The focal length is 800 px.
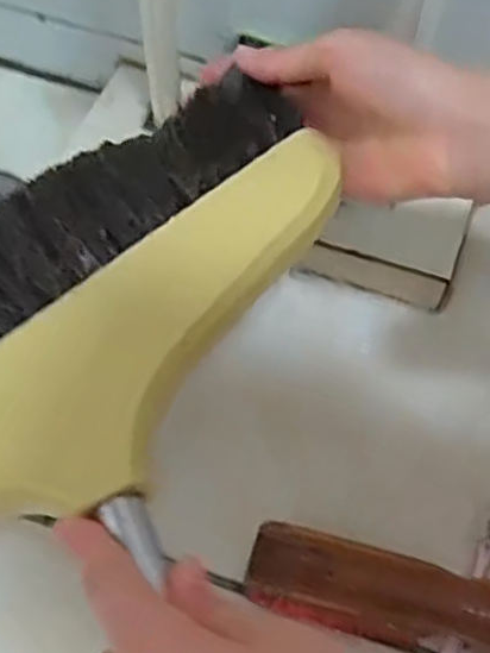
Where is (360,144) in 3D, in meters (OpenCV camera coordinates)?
(0.054, -0.085, 0.367)

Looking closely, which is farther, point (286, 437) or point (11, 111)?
point (11, 111)

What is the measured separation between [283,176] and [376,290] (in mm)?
206

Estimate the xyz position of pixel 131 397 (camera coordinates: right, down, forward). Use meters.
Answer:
(-0.042, 0.026, 0.305)

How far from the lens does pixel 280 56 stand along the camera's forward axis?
0.36 m

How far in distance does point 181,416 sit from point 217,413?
0.070 feet

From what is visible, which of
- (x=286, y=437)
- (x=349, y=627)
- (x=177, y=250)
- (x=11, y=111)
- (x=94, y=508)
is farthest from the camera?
(x=11, y=111)

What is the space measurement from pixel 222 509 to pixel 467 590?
149mm

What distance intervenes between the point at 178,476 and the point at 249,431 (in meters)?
0.05

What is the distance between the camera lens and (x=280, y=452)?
48.8 centimetres

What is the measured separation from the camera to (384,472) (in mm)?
480

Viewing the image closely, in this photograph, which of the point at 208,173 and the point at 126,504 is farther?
the point at 208,173

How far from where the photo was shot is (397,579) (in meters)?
0.41

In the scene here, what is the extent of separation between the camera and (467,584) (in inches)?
16.06

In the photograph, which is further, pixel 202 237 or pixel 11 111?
pixel 11 111

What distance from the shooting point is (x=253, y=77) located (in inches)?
15.06

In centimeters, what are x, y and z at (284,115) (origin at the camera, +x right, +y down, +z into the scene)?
(1.9, -10.0, 37.5)

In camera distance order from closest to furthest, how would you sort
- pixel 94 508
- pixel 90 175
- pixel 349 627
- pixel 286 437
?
pixel 94 508, pixel 90 175, pixel 349 627, pixel 286 437

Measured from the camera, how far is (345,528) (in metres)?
0.48

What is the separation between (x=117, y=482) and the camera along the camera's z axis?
0.29 metres

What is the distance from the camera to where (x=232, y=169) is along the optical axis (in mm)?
361

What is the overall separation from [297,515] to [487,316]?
17.4 centimetres

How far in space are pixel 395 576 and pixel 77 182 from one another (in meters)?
0.25
